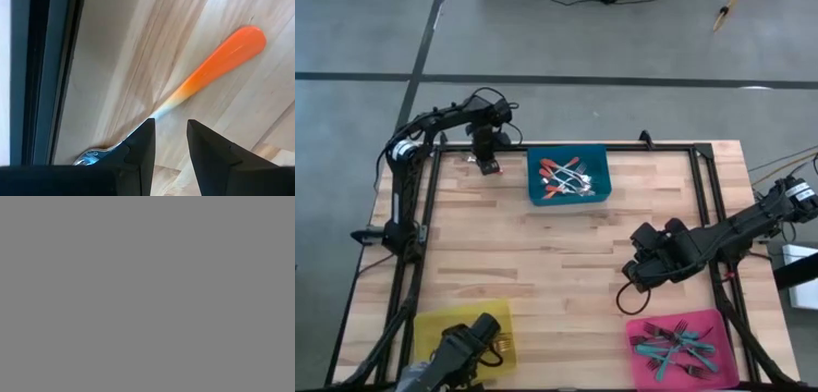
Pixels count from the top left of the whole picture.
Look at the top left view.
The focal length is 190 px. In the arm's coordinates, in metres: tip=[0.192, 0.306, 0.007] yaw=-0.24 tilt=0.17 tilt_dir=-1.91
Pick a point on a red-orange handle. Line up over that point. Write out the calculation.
Red-orange handle: pixel (222, 55)
Where the gripper would land: (171, 115)
Offset right in the image ≈ 0.025 m
Offset up in the image ≈ 0.040 m
Image right, in the arm's axes = (cos(yaw), sin(yaw)) = (cos(-0.24), sin(-0.24)) = (0.971, -0.238)
Image up, in the arm's axes = (-sin(yaw), cos(yaw)) = (0.238, 0.971)
Move = offset right × image right + offset up × image up = 0.025 × (0.971, -0.238) + 0.040 × (0.238, 0.971) = (0.034, 0.033) m
Target = tip + move = (0.192, 0.306) + (0.034, 0.033) = (0.226, 0.339) m
Length of the move = √(0.034² + 0.033²) = 0.047 m
Lined up before moving (within 0.02 m)? 0.047 ≥ 0.02, so no
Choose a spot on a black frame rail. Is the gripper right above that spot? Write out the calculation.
Black frame rail: pixel (39, 75)
Where the gripper would land: (171, 115)
Offset right in the image ≈ -0.062 m
Offset up in the image ≈ 0.037 m
Image right, in the arm's axes = (cos(yaw), sin(yaw)) = (cos(-0.24), sin(-0.24)) = (0.971, -0.238)
Image up, in the arm's axes = (-sin(yaw), cos(yaw)) = (0.238, 0.971)
Move = offset right × image right + offset up × image up = -0.062 × (0.971, -0.238) + 0.037 × (0.238, 0.971) = (-0.051, 0.051) m
Target = tip + move = (0.192, 0.306) + (-0.051, 0.051) = (0.141, 0.357) m
Length of the move = √((-0.051)² + 0.051²) = 0.072 m
Lined up (within 0.02 m)? 0.072 ≥ 0.02, so no
